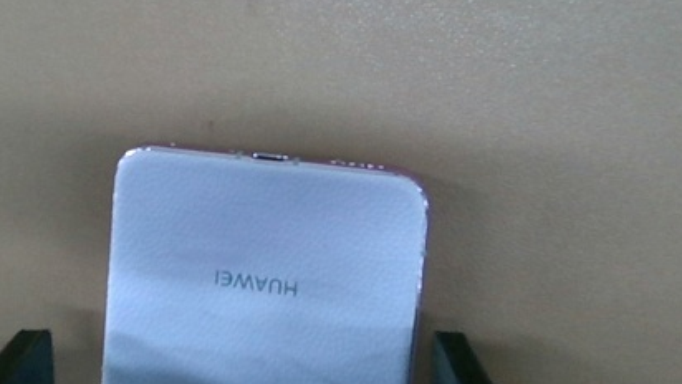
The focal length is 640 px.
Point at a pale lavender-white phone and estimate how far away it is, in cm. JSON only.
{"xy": [262, 310], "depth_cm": 14.8}
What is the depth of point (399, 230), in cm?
14.3
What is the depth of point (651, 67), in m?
0.152
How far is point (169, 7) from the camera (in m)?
0.164
